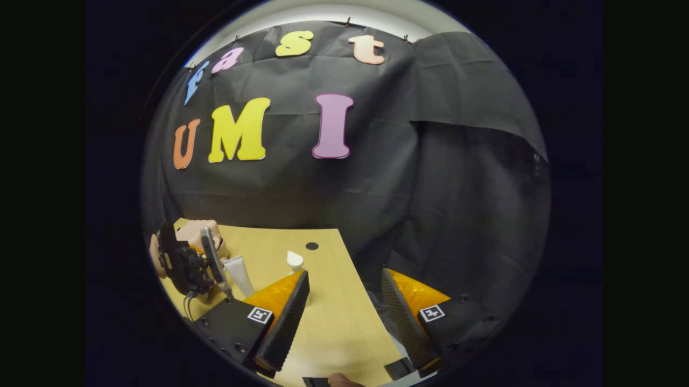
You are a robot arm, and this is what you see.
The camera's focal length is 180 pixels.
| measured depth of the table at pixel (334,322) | 12.3 inches |
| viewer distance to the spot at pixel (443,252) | 24.7 inches |
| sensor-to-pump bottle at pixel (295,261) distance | 12.4 inches |
